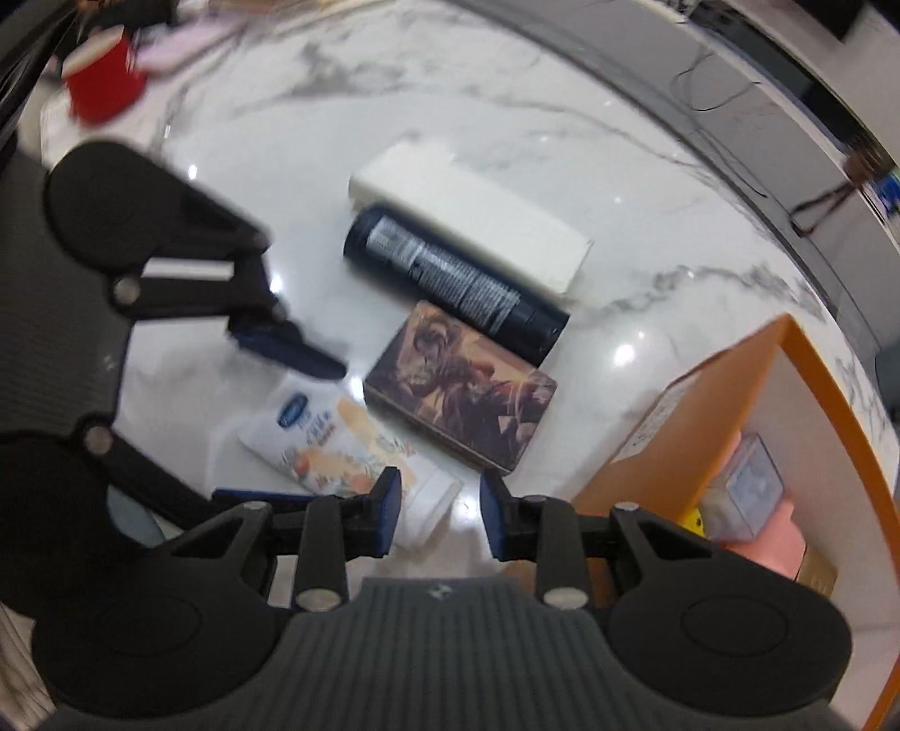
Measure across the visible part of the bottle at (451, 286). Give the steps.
Physical size: about 3.4 cm
Opposite edges: (440, 307), (469, 256)
Size in pixels = sqrt((469 - 440)^2 + (307 - 256)^2) = 59 px
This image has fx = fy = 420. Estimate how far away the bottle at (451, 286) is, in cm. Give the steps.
Distance = focal length * physical size / size in pixels = 420 * 3.4 / 59 = 24.2 cm
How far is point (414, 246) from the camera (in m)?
0.23
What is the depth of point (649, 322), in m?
0.28
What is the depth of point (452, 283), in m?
0.23
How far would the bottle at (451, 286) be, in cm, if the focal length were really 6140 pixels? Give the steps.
Distance = focal length * physical size / size in pixels = 6140 * 3.4 / 59 = 353.8 cm
